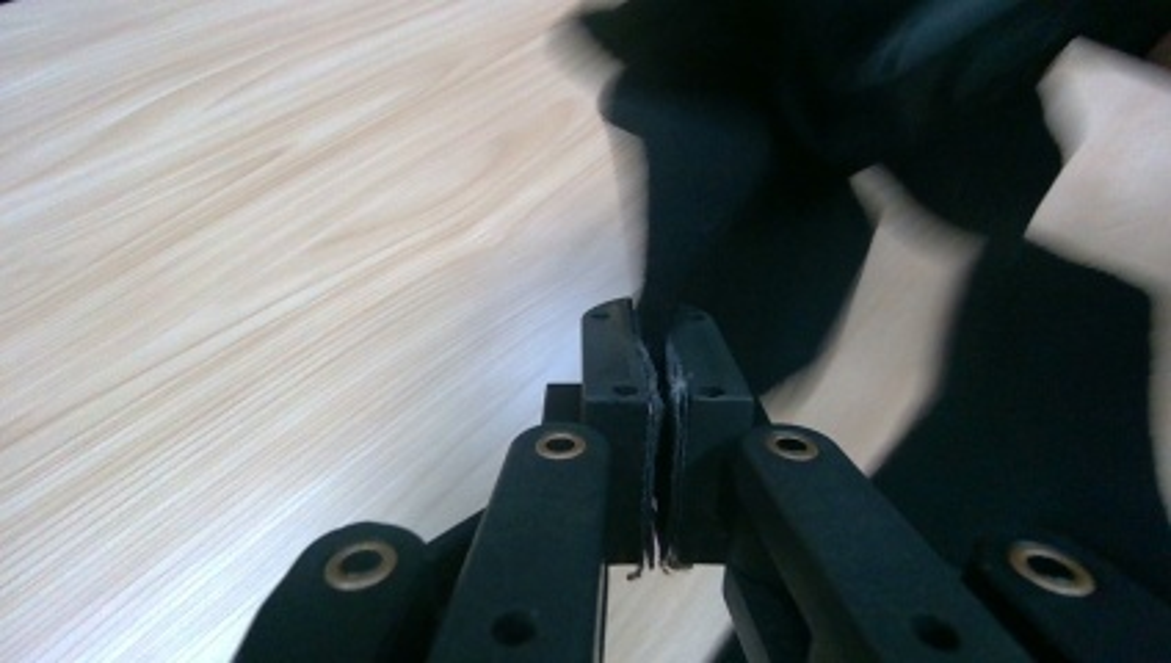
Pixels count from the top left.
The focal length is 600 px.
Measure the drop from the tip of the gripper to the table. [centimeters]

7.5 centimeters

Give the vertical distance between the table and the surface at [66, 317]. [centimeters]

0.0 centimeters

